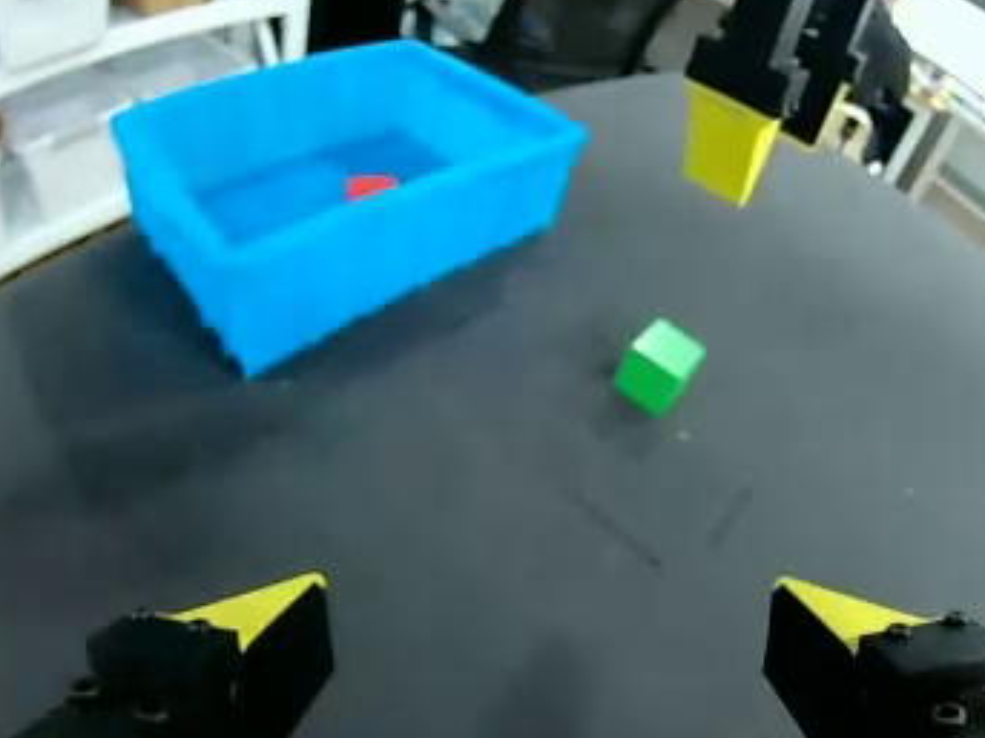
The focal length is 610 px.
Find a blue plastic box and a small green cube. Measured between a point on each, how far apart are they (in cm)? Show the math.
Blue plastic box: at (245, 162), depth ≈ 33.6 cm
Small green cube: at (667, 357), depth ≈ 28.5 cm
Difference in the image plane ≈ 27.9 cm
Depth difference = 33.6 − 28.5 = 5.1 cm
Total distance = √(difference in the image plane² + depth difference²) = √(27.9² + 5.1²) = 28.4 cm
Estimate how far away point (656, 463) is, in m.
0.28
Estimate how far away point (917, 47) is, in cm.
216.7
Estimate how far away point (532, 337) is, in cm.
31.3
